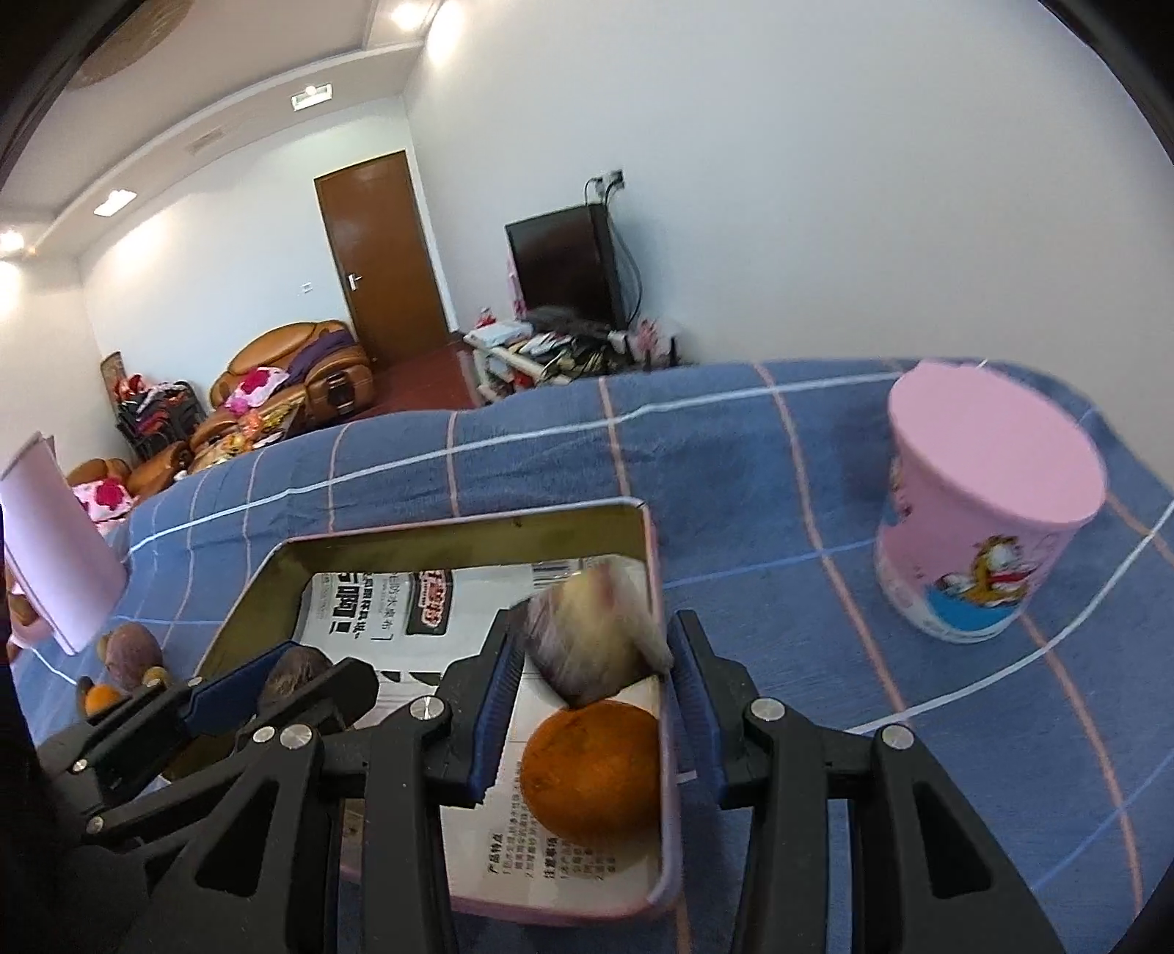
width of the pale fruit at (599, 639) in scene (cm) = 3.0
the pale fruit at (599, 639) / the orange at (595, 764) distance (cm) = 3.9
